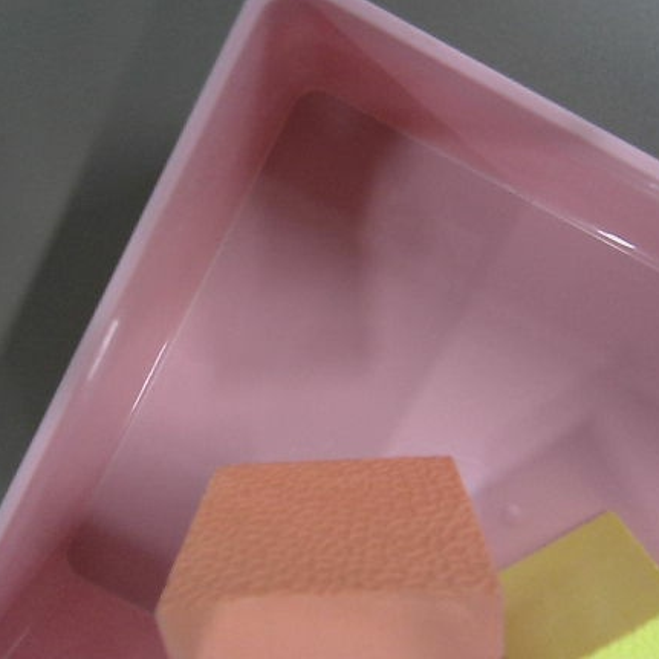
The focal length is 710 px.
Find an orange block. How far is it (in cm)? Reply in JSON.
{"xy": [338, 558], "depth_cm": 10.6}
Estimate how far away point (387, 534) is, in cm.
11.0
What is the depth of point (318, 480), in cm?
12.5
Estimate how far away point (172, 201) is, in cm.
20.3
